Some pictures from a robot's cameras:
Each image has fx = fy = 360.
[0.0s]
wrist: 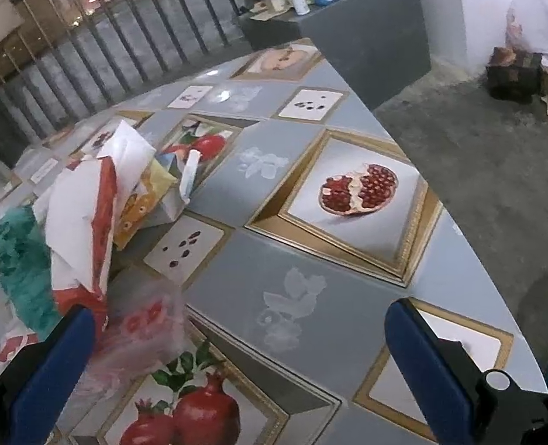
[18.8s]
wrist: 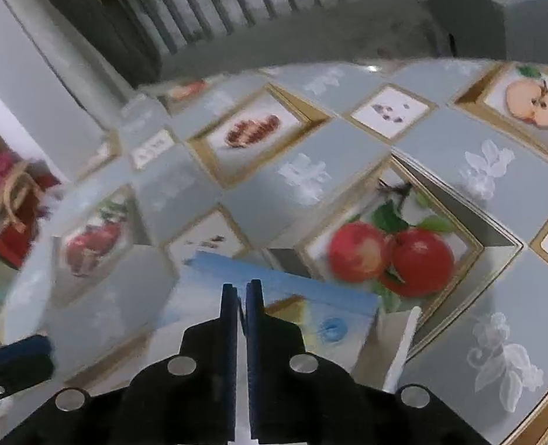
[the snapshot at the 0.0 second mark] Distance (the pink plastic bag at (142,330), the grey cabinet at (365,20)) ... 1.06 meters
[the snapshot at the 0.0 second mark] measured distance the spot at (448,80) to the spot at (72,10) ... 2.17 meters
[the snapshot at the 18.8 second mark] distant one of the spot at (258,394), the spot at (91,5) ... The spot at (91,5)
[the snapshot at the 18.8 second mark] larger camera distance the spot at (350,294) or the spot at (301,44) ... The spot at (301,44)
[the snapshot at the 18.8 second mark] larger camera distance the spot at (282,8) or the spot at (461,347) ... The spot at (282,8)
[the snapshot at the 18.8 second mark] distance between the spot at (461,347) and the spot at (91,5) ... 2.20 meters
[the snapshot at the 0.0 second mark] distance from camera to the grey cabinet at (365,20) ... 0.95 meters
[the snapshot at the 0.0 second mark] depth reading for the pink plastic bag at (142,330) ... 0.23 meters
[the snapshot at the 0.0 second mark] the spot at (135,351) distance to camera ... 0.23 meters
